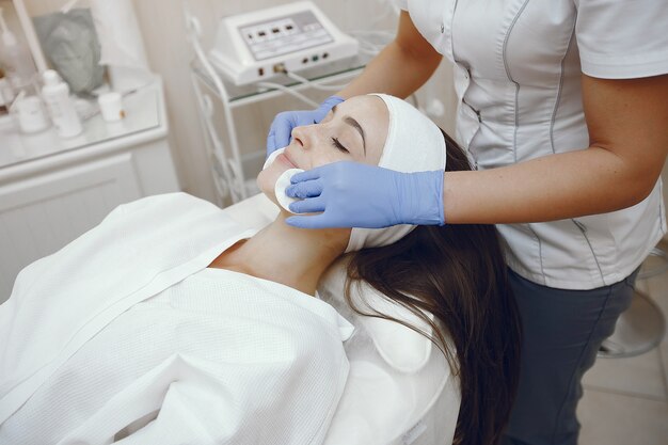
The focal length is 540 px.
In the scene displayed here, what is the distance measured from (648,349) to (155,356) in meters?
1.72

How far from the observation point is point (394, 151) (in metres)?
1.01

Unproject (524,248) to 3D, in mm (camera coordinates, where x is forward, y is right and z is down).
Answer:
(1072, 380, 51)

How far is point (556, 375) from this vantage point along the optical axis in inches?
45.3

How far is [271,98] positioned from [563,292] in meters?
1.40

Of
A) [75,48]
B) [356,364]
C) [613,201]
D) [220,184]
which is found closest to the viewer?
[613,201]

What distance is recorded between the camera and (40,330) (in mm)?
957

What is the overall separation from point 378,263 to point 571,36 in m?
0.54

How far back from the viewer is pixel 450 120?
8.16ft

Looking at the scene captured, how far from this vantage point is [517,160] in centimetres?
100

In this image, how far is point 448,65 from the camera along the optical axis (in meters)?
2.32

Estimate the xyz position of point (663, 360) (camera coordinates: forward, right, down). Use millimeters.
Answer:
(1828, 1120, 468)

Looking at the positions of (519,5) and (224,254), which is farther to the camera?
(224,254)

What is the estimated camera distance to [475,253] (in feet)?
3.55

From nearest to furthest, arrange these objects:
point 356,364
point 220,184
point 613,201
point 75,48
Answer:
point 613,201
point 356,364
point 75,48
point 220,184

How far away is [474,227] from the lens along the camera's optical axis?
1.10 metres

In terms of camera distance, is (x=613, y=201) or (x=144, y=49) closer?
(x=613, y=201)

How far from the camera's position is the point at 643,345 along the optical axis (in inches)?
73.9

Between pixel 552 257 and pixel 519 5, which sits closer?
pixel 519 5

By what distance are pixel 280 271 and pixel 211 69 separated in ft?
2.65

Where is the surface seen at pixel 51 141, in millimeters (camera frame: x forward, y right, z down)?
(1529, -803, -231)

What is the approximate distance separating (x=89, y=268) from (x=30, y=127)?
738 mm

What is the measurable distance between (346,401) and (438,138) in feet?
1.74
